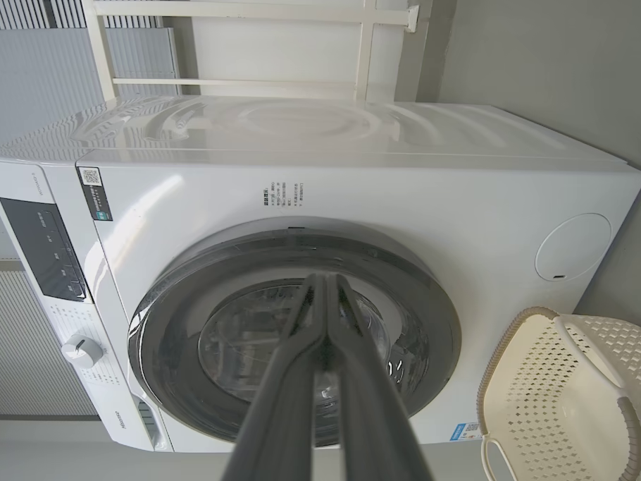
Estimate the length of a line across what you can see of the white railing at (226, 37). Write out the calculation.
True size ~ 78.4 cm
Endpoints: (90, 37), (372, 37)
Size in pixels = 372 - 90 = 282 px
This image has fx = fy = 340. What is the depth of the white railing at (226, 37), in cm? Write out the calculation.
Distance from the camera = focal length * true size / size in pixels = 340 * 78.4 / 282 = 94.5 cm
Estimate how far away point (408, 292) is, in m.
0.404
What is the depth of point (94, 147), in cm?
40.6
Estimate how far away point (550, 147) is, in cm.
45.2
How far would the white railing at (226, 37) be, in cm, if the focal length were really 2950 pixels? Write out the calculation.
Distance from the camera = focal length * true size / size in pixels = 2950 * 78.4 / 282 = 820.1 cm
